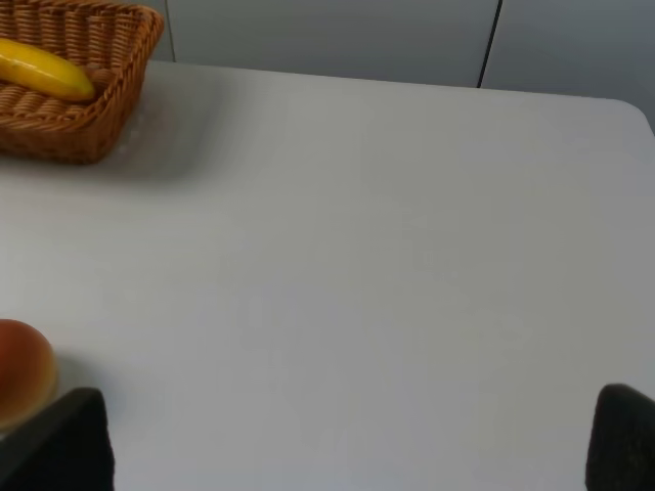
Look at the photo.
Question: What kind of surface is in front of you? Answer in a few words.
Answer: A plain white tabletop

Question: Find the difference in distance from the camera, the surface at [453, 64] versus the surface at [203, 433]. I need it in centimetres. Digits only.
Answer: 33.6

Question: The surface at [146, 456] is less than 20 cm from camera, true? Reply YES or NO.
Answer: NO

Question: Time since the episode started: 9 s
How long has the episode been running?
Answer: The episode has been running for 9 seconds.

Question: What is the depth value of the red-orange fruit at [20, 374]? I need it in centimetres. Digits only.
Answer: 34.8

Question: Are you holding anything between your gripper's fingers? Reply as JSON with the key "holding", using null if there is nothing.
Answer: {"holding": null}

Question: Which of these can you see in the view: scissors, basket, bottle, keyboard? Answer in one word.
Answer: Basket

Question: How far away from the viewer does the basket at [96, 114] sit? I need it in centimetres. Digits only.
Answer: 48.7

